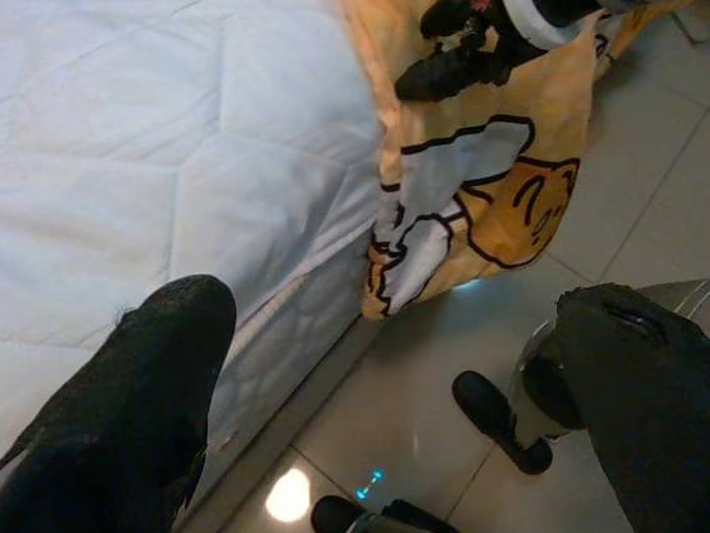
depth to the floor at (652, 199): 103 centimetres
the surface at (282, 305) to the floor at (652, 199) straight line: 94 centimetres
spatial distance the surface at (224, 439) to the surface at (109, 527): 38 centimetres
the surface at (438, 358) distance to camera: 88 centimetres
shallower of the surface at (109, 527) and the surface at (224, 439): The surface at (109, 527)
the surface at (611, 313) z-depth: 9 centimetres
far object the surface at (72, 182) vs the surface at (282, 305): The surface at (282, 305)
